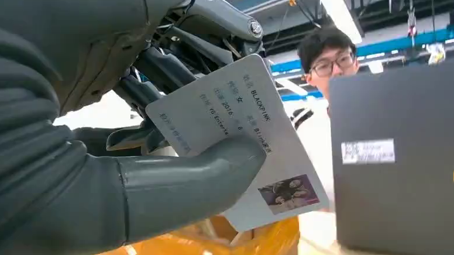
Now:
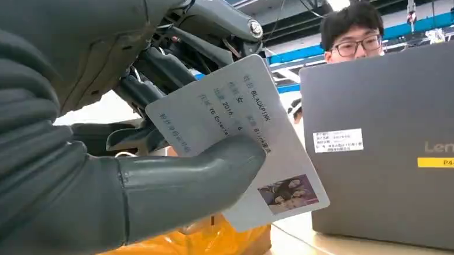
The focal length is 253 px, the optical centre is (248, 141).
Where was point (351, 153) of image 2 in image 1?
[381, 164]
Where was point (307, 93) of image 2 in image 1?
[334, 103]
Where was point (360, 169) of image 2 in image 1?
[390, 181]
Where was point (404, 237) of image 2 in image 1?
[438, 253]
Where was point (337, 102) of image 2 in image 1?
[367, 111]
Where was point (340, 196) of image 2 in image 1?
[369, 209]
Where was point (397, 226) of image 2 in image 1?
[431, 242]
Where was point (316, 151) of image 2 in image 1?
[344, 161]
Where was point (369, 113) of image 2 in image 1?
[401, 124]
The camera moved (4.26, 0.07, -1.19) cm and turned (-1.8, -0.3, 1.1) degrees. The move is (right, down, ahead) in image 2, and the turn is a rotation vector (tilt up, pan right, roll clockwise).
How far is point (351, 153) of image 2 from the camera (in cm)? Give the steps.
Same point in image 1: (381, 164)
Lens distortion: small
Without the rotation = (381, 164) rotated by (1.8, 0.3, -1.1) degrees = (383, 153)
Disparity in x = 383 - 351 = 32 px
Pixels from centre = 383 - 248 = 135 px
Depth = (focal length · move right - pixels from centre · move ahead) / disparity = (253 · 4.26 - 135 · (-1.19)) / 32 = (1077.78 - (-160.65)) / 32 = 1238.43 / 32 = 38.7 cm
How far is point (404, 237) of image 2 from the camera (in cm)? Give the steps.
Same point in image 1: (438, 253)
Lens distortion: small
Without the rotation = (438, 253) rotated by (1.8, 0.3, -1.1) degrees = (440, 240)
Disparity in x = 440 - 404 = 36 px
Pixels from centre = 440 - 248 = 192 px
Depth = (focal length · move right - pixels from centre · move ahead) / disparity = (253 · 4.26 - 192 · (-1.19)) / 36 = (1077.78 - (-228.48)) / 36 = 1306.26 / 36 = 36.3 cm
